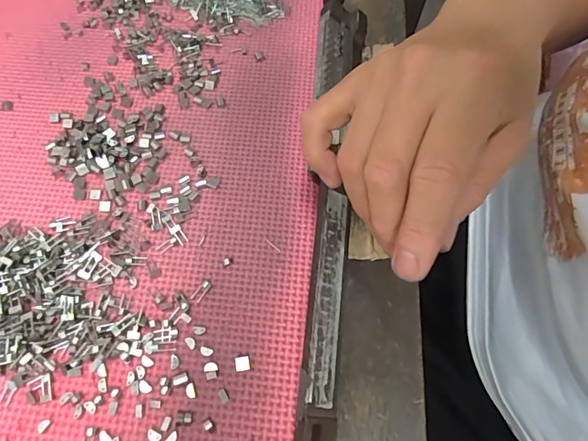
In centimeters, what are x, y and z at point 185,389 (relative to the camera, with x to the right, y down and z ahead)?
(-5.2, 8.1, 20.6)

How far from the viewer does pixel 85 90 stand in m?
0.288

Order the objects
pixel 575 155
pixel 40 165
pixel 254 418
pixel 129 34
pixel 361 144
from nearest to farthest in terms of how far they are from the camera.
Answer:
pixel 361 144
pixel 254 418
pixel 575 155
pixel 40 165
pixel 129 34

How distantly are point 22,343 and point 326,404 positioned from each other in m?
0.154

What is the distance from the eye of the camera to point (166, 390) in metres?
0.205

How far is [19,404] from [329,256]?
0.549 feet

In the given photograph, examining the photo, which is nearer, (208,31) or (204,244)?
(204,244)

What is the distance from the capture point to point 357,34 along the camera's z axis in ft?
1.018

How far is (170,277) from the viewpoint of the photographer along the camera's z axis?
234mm

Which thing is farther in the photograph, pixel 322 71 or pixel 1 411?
pixel 322 71

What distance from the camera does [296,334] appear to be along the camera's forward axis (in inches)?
8.76

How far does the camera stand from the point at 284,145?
0.272 m

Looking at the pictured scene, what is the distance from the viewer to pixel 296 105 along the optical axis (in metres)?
0.287

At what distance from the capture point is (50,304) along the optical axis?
220 mm

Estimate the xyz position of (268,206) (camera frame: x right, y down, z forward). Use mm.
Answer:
(-15, -8, 254)

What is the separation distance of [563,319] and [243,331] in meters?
0.177

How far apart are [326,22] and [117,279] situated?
22.4 centimetres

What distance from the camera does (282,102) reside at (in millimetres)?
288

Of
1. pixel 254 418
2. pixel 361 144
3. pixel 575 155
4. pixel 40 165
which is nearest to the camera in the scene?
pixel 361 144

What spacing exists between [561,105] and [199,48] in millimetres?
238

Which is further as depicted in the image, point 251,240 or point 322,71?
point 322,71

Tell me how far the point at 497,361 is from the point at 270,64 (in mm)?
266

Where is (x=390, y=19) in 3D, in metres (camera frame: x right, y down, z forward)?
(0.078, -0.163, 0.344)
